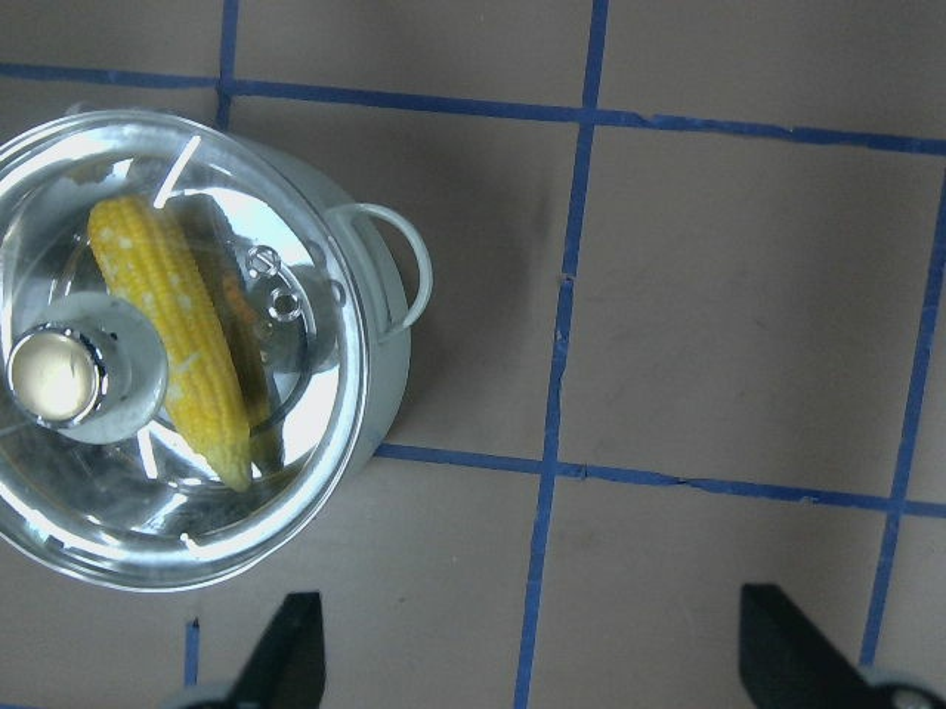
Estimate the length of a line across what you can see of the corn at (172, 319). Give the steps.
Actual size ≈ 17.9 cm
Edges: (116, 198), (249, 482)
Size in the image = √((249 − 116)² + (482 − 198)²) = 314 px
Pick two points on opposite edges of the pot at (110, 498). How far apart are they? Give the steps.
Actual size ≈ 23.3 cm
Edges: (215, 132), (215, 581)
Size in the image = 581 − 132 = 449 px
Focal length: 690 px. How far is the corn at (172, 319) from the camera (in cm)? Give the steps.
Depth = focal length × actual size / size in the image = 690 × 17.9 / 314 = 39.3 cm
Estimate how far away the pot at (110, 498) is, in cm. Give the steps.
Depth = focal length × actual size / size in the image = 690 × 23.3 / 449 = 35.8 cm
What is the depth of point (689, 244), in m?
0.453
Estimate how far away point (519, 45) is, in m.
0.444
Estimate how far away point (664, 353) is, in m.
0.463
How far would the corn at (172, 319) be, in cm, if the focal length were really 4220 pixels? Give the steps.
Depth = focal length × actual size / size in the image = 4220 × 17.9 / 314 = 240.6 cm
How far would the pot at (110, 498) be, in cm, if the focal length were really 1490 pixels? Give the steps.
Depth = focal length × actual size / size in the image = 1490 × 23.3 / 449 = 77.3 cm
